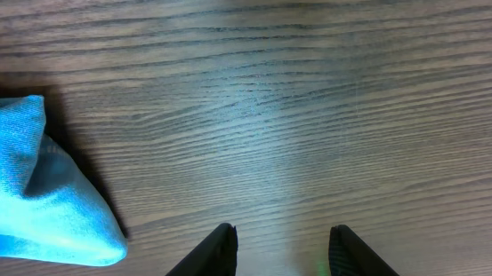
[INFO] forward distance from the gripper tips along the gripper's pointing direction to the blue fabric seen at <58, 222> (centimeters): 6.7
[INFO] gripper lateral delta to the blue fabric seen at <58, 222> (centimeters; use signs: + is right): -14.1
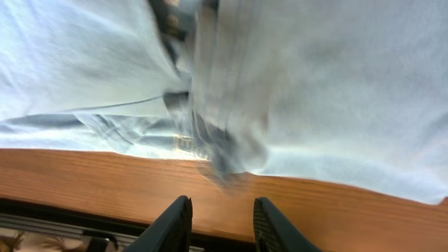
[INFO] forward distance from the gripper tips along the gripper's pointing direction to the fabric seen at <319, 102> (centimeters): 6.4
[INFO] gripper lateral delta to the fabric seen at <319, 102> (centimeters; count right as positive): +6.1
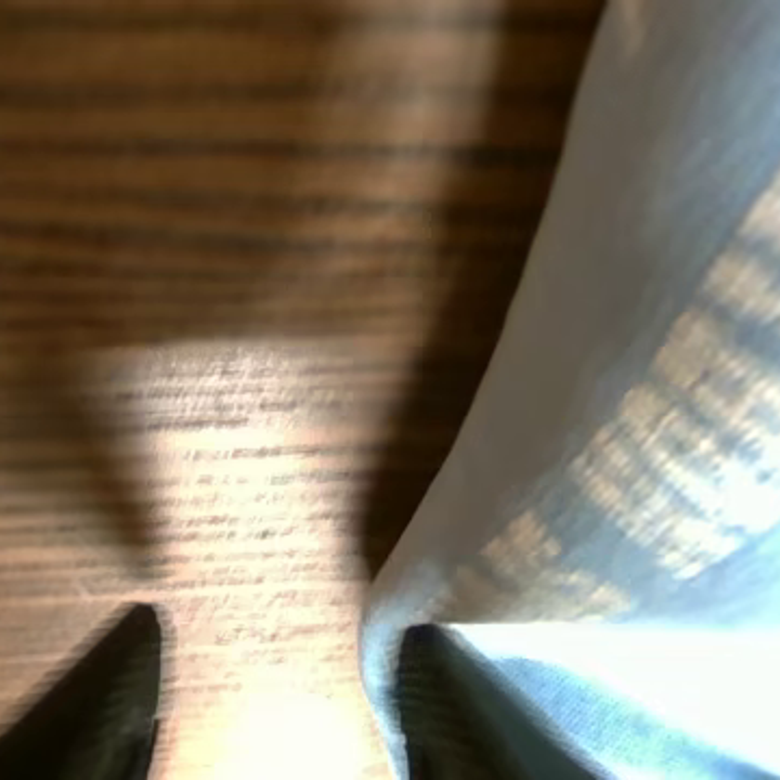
[INFO] forward distance from the gripper tips along the gripper's pointing direction to the fabric seen at <690, 538> (centimeters): 0.5
[INFO] gripper lateral delta to the fabric seen at <690, 538> (centimeters; use signs: + is right): +5.5
